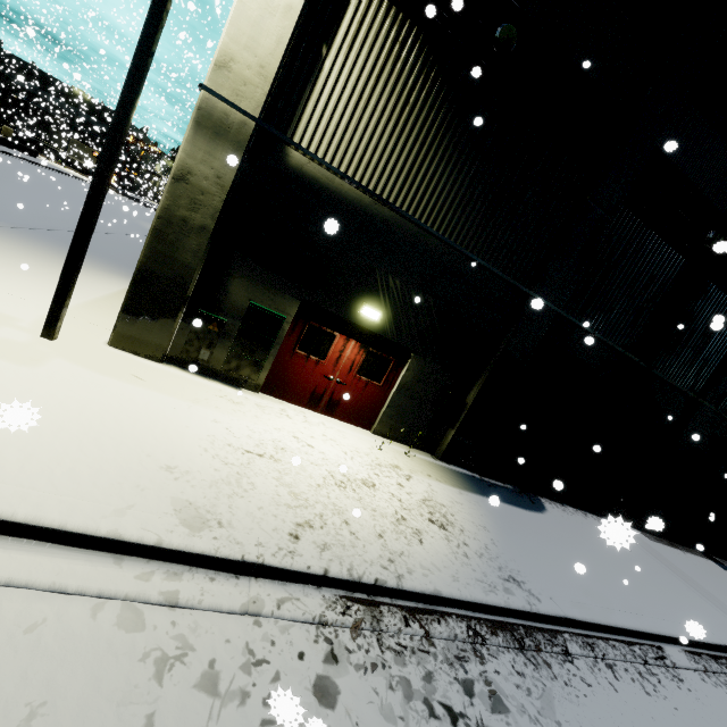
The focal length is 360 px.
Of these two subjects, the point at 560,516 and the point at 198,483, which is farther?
the point at 560,516

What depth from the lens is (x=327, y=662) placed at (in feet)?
11.5

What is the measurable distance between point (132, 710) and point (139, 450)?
2.75 meters

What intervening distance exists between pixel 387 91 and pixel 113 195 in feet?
179

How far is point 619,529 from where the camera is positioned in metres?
1.71

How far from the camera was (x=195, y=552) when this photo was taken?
144 inches

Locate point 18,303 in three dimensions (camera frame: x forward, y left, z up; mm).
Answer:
(6805, 6454, 1116)

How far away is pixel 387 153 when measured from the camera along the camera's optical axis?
734 centimetres

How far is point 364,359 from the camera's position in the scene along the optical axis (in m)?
8.73

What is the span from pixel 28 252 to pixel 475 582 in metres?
13.1

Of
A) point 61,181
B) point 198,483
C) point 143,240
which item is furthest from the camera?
point 61,181

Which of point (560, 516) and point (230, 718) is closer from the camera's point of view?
point (230, 718)

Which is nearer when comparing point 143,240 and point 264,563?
point 264,563

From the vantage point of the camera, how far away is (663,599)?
824 cm

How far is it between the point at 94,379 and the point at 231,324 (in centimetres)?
262

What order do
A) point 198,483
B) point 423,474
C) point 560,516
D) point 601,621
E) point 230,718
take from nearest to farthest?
point 230,718
point 198,483
point 601,621
point 423,474
point 560,516

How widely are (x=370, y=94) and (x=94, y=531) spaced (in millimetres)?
8019

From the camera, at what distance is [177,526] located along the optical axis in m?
3.79

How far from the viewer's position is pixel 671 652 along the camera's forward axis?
6586 mm

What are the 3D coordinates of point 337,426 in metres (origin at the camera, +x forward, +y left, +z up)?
(8.62, 0.61, -1.49)

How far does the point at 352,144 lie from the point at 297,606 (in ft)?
25.0

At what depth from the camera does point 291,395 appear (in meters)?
8.52

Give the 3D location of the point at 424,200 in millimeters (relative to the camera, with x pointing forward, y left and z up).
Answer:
(7812, -1306, 3503)
